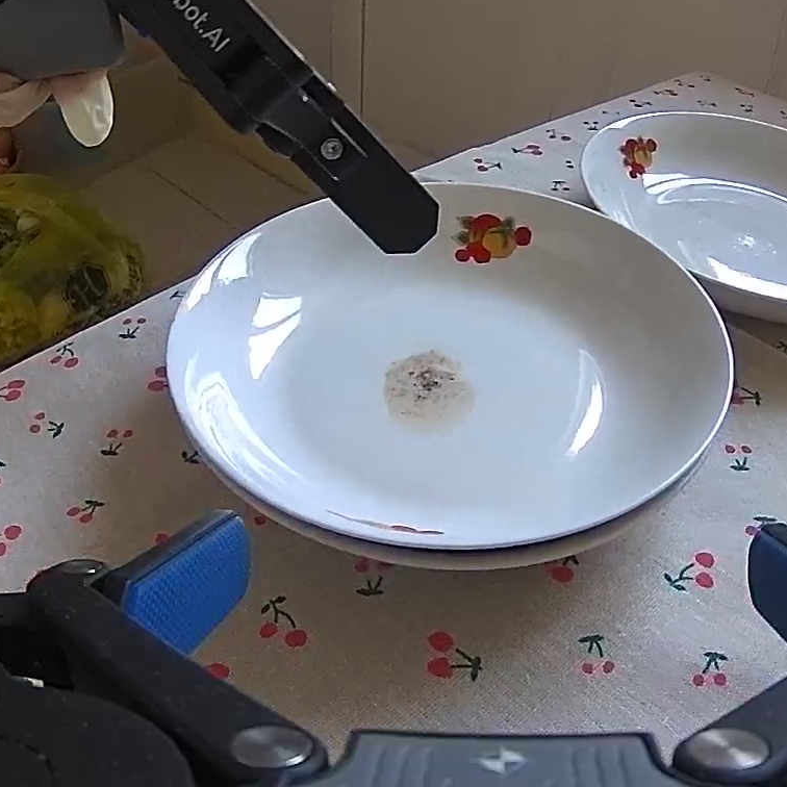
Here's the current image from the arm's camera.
Prompt: Which is it for the yellow bag at 9,265 to reach the brown stain: farther from the camera, or closer to it?
Response: closer

Prompt: From this view, does the brown stain appear narrower than 6 cm? (Y/N)
Response: Y

Prompt: In the wrist camera image, does the yellow bag at 9,265 need to be moved right or left to be at the brown stain?
Response: right

